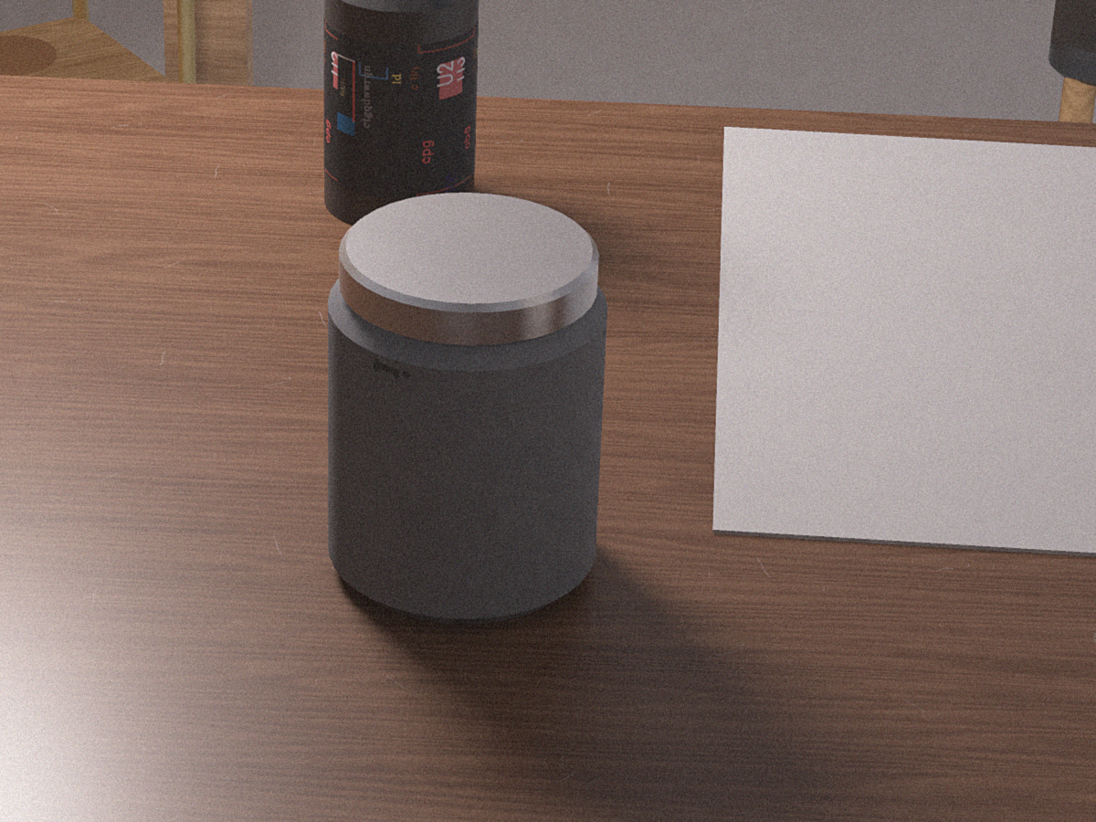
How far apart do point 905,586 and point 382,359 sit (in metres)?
0.195

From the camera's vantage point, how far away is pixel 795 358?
3.795ft

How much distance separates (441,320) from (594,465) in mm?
84

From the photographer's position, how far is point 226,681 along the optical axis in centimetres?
96.6

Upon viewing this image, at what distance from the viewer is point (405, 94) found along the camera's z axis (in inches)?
47.60

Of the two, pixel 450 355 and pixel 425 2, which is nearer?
pixel 450 355

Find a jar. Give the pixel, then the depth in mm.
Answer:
[465,406], 953 mm

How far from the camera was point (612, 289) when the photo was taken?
120.3 cm

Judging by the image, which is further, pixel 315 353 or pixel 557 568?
pixel 315 353

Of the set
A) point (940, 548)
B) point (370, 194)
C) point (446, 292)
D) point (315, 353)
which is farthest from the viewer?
point (370, 194)

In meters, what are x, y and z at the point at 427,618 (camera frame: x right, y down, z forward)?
(-0.038, 0.065, 0.996)

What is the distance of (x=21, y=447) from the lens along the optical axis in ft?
3.558

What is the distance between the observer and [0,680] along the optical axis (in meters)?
0.963

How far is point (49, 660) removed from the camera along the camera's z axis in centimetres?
97.3

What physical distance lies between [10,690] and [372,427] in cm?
13.5

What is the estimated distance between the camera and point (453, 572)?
0.982m

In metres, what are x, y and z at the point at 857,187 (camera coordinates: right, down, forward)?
(0.126, -0.091, 1.286)

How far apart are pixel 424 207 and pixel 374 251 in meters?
0.035
